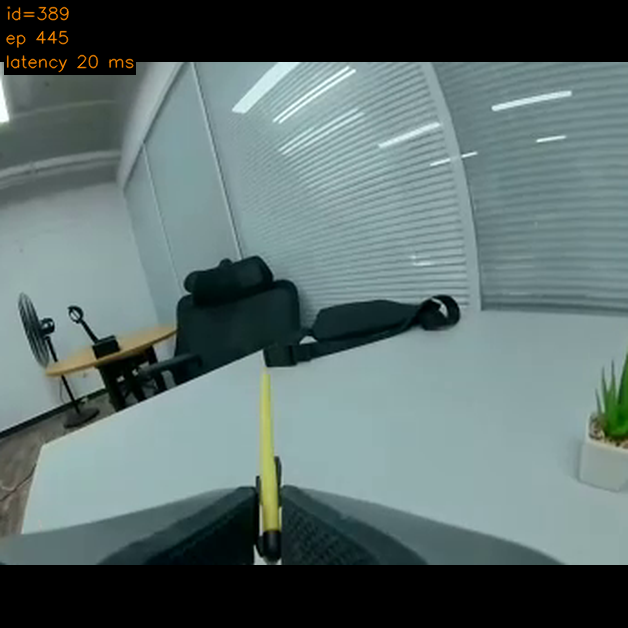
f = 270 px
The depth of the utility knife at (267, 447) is 0.119 metres.
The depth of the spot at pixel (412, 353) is 0.511 metres.
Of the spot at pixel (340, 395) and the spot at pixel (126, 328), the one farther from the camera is the spot at pixel (126, 328).
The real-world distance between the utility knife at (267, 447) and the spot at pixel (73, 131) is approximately 4.018 metres.
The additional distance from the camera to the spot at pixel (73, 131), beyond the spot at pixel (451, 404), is 1.855 metres.
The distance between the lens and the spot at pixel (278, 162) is 1.059 metres.
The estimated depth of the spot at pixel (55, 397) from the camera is 2.159 metres.
